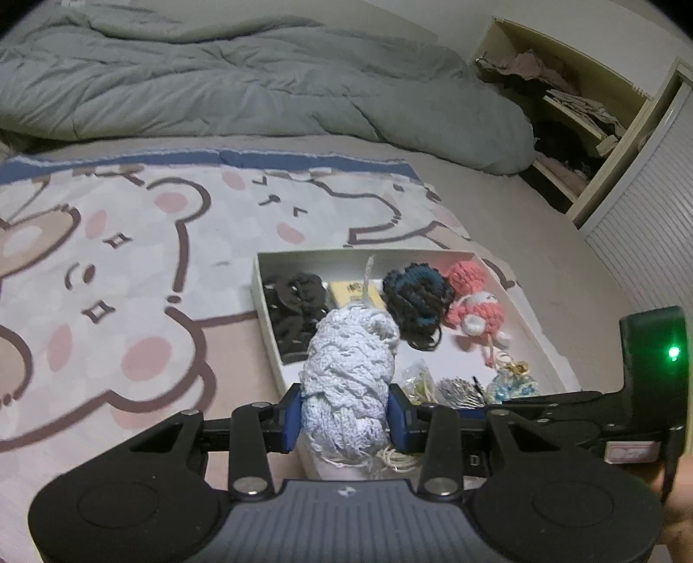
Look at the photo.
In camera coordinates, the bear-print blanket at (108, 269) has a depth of 27.7 centimeters.
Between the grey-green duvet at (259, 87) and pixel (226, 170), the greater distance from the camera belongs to the grey-green duvet at (259, 87).
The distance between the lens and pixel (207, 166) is 42.4 centimeters.
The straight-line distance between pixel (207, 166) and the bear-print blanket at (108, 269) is 23.4 centimeters.
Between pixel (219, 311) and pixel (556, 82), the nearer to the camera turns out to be pixel (219, 311).
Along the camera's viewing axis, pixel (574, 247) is 82.4 centimeters out.
